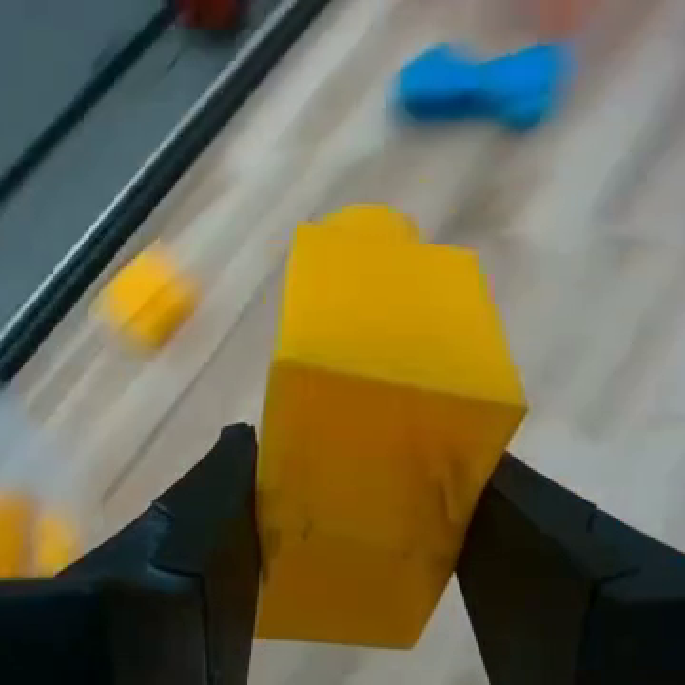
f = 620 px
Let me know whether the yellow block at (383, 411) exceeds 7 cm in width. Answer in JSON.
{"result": false}
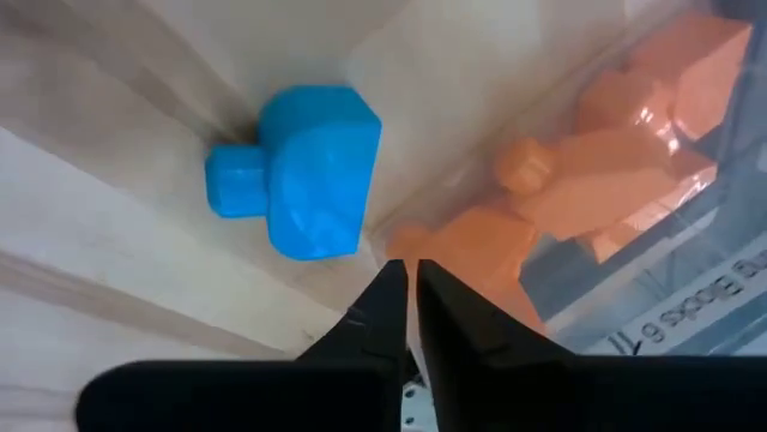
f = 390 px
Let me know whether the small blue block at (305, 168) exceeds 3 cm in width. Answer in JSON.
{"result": true}
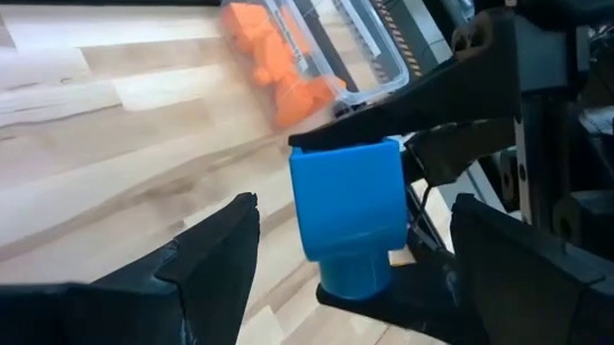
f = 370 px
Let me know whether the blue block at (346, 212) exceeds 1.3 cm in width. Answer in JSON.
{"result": true}
